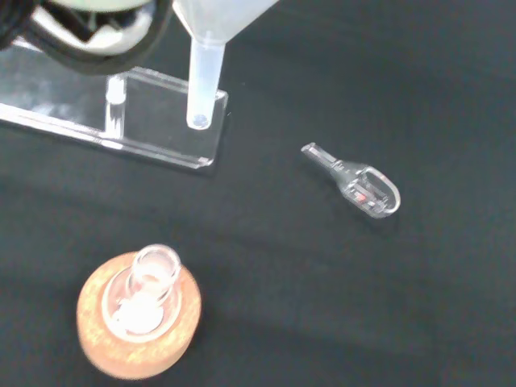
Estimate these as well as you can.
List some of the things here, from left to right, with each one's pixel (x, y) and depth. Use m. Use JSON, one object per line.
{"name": "round cork stand", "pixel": [116, 357], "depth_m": 0.305}
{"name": "clear acrylic stand", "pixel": [140, 111], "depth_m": 0.463}
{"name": "clear glass flask", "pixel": [142, 301], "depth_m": 0.308}
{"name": "clear glass flask", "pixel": [364, 186], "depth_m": 0.466}

